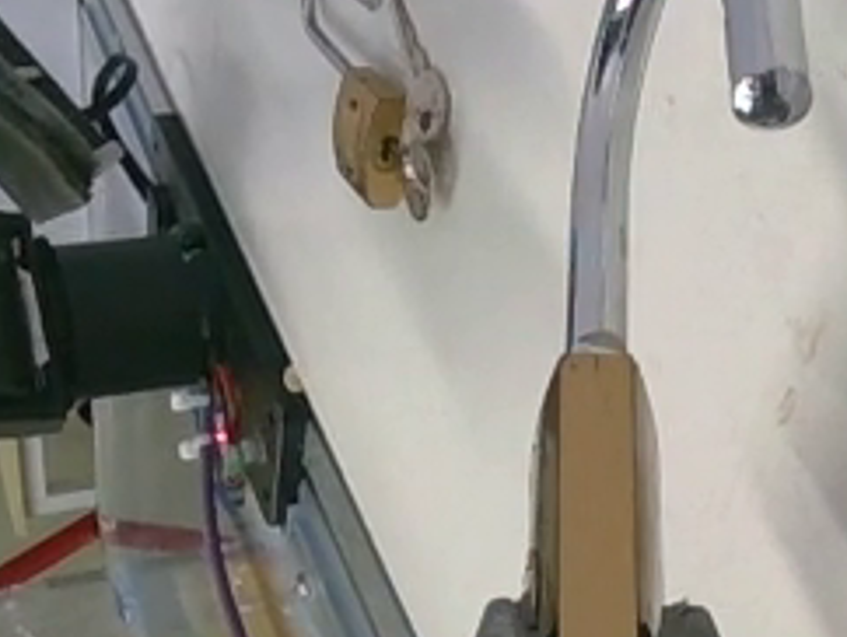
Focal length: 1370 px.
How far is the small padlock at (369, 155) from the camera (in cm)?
36.3
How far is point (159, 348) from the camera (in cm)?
53.2
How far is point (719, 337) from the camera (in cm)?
24.1
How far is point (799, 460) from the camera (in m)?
0.226
